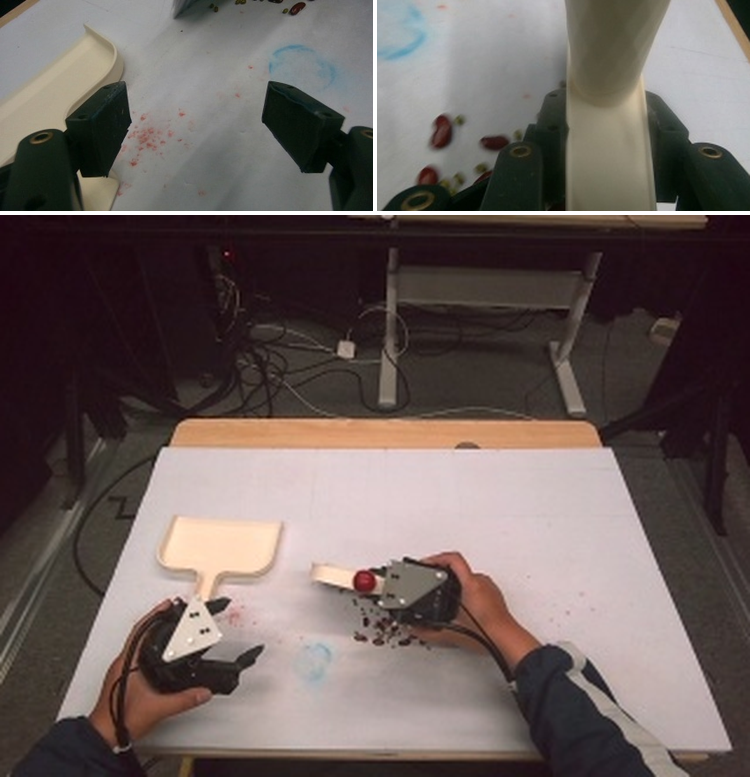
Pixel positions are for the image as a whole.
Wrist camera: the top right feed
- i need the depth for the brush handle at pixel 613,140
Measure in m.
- Along the camera's viewing axis, the brush handle at pixel 613,140 is 0.085 meters out.
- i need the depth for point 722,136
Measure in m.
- Along the camera's viewing axis, point 722,136 is 0.227 meters out.
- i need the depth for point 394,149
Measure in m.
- Along the camera's viewing axis, point 394,149 is 0.115 meters out.
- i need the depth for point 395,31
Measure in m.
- Along the camera's viewing axis, point 395,31 is 0.138 meters out.
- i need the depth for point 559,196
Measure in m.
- Along the camera's viewing axis, point 559,196 is 0.081 meters out.
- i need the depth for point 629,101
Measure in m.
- Along the camera's viewing axis, point 629,101 is 0.093 meters out.
